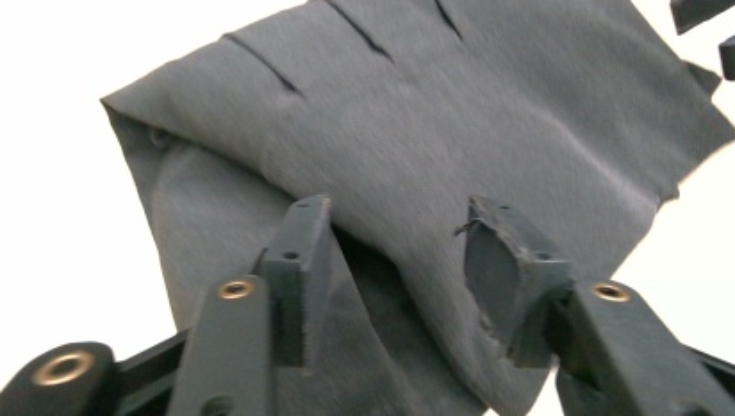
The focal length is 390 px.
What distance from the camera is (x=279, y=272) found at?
7.3cm

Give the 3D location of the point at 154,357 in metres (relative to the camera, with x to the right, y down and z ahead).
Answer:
(-0.035, 0.024, 0.063)

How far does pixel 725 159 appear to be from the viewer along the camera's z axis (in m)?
0.25

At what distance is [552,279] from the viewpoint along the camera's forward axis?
7.3 centimetres

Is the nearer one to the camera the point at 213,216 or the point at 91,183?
the point at 213,216

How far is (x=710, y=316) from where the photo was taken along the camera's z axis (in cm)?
19.6

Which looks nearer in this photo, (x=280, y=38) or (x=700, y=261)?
(x=280, y=38)

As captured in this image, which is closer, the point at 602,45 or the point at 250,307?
the point at 250,307

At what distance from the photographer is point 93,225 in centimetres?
17.8

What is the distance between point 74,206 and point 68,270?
0.110ft

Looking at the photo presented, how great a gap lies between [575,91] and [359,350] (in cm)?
17.8

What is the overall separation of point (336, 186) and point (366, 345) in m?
0.05

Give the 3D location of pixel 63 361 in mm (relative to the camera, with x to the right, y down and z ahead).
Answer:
(-44, 22, 56)

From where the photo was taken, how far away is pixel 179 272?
0.13 m

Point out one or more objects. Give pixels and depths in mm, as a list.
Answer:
- cloth (454,129): 166 mm

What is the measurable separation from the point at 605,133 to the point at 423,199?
132mm

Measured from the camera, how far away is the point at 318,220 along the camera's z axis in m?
0.09

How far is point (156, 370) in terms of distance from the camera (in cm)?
6.3
